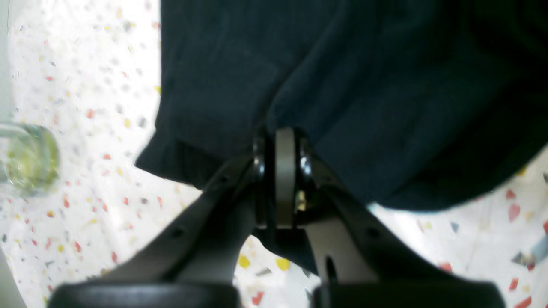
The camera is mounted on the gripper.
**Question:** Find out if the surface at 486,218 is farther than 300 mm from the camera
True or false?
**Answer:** false

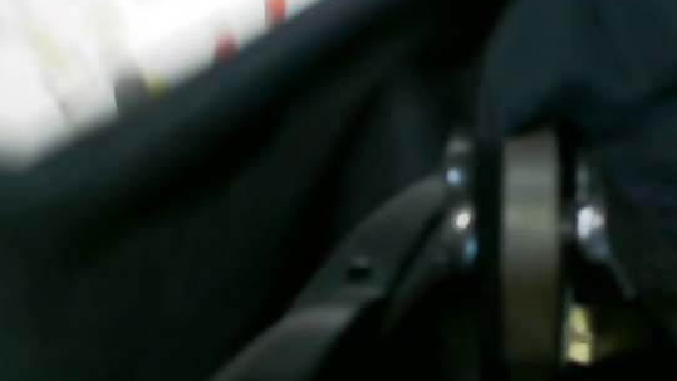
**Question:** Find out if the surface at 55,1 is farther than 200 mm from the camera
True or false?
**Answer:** true

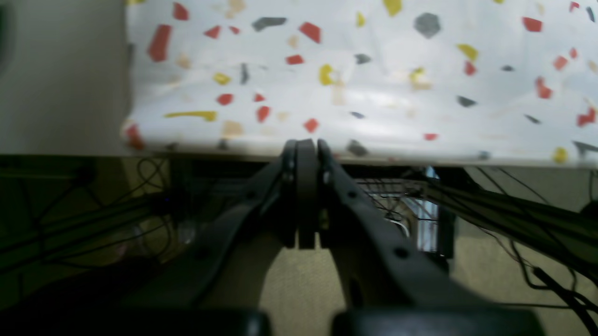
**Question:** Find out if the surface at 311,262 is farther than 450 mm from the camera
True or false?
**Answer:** true

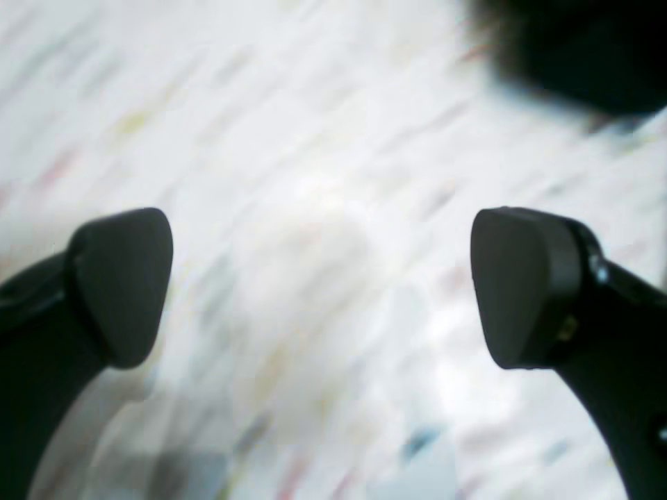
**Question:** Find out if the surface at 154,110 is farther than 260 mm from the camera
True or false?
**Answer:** false

